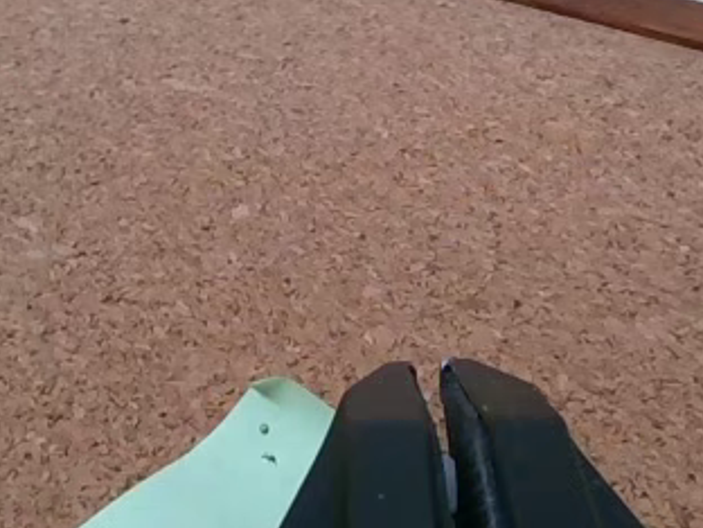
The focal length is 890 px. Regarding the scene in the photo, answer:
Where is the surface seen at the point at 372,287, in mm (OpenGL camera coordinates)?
(3, -4, -134)

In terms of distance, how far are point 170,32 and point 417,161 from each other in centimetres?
7.4

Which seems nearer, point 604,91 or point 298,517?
point 298,517

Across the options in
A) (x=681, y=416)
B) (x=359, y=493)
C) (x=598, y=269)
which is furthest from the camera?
(x=598, y=269)

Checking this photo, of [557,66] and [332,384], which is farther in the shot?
[557,66]

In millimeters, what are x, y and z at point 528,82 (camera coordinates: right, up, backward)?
(35, 36, -178)

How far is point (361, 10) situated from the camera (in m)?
0.205

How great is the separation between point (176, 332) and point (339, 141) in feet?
0.177

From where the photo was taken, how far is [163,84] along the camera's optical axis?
181 mm

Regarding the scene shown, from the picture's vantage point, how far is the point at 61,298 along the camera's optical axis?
13.3 centimetres

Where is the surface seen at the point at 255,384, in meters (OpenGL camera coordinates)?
(-0.013, -0.016, -0.118)

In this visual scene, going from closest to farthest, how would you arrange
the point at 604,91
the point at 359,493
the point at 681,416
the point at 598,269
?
the point at 359,493 < the point at 681,416 < the point at 598,269 < the point at 604,91

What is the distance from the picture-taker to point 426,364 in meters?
0.122

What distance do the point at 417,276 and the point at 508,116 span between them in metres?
0.049

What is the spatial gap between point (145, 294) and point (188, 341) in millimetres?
13

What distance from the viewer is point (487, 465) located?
74 millimetres

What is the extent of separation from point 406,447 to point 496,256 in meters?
0.067

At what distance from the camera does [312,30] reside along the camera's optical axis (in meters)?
0.198

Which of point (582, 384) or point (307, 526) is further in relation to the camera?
point (582, 384)

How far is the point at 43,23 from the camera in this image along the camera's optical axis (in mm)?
205

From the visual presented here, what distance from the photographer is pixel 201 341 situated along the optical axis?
12.6 cm

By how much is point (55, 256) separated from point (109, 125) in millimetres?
39

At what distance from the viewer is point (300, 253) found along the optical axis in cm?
14.0
